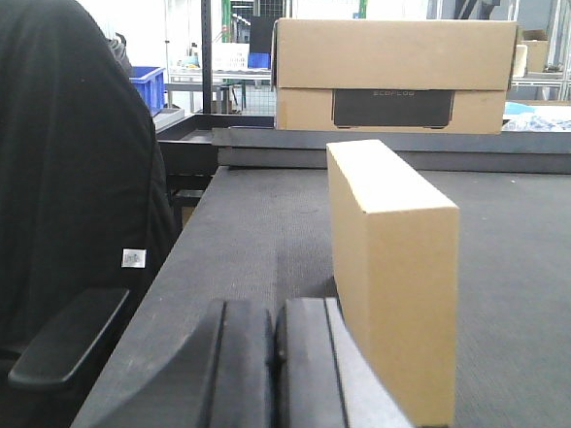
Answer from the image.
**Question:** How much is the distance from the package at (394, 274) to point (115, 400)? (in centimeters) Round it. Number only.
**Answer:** 22

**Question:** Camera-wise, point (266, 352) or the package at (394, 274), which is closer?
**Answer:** point (266, 352)

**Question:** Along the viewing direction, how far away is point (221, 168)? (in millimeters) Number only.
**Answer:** 1015

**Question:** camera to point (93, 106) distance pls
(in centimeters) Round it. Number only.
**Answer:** 79

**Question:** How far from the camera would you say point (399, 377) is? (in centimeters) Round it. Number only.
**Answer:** 31

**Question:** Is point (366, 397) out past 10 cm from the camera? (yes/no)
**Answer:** no

